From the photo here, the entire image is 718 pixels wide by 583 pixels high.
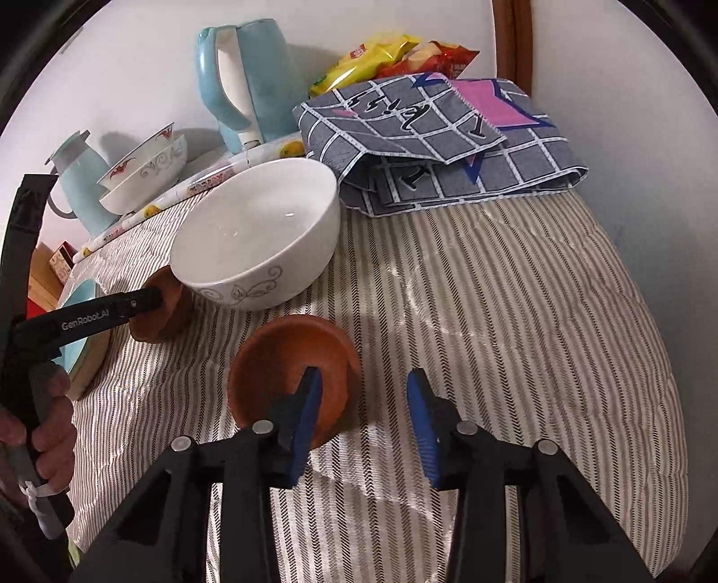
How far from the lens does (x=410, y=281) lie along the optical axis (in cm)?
18.1

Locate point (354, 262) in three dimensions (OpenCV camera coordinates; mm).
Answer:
(-7, -31, 197)

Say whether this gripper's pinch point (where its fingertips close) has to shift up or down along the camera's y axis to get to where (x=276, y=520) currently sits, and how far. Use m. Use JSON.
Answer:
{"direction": "down", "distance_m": 0.082}

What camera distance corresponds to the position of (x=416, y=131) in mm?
221

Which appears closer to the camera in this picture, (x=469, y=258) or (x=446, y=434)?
(x=446, y=434)

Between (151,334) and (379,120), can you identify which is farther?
(379,120)

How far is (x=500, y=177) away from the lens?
20.8cm

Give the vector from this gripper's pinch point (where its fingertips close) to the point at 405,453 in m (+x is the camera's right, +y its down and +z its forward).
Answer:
(0.019, 0.039, -0.003)

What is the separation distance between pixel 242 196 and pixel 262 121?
0.18 meters

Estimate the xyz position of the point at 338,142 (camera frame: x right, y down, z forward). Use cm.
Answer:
(-2.0, -12.3, 18.2)

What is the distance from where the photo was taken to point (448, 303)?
16.8 centimetres

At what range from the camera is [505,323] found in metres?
0.15

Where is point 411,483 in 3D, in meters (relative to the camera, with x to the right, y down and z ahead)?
(0.023, 0.090, 0.117)

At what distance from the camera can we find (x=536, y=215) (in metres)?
0.20

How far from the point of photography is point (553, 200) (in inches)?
7.99

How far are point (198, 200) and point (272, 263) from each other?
28.6 cm

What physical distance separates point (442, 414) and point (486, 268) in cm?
12.5

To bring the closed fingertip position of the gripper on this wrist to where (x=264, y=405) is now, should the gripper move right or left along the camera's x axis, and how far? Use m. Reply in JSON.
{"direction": "left", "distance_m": 0.055}

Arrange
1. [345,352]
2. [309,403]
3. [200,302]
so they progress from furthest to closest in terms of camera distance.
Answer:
[200,302] > [345,352] > [309,403]

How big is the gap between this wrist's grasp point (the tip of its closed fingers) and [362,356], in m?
0.03

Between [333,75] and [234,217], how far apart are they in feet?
0.90

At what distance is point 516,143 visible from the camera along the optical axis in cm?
20.2

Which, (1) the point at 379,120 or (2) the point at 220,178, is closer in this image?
(1) the point at 379,120

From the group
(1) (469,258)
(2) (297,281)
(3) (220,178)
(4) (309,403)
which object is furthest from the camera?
(3) (220,178)

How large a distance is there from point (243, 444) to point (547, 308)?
0.595 feet

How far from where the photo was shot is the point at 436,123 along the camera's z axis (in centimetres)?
22.2

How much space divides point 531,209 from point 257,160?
1.009ft
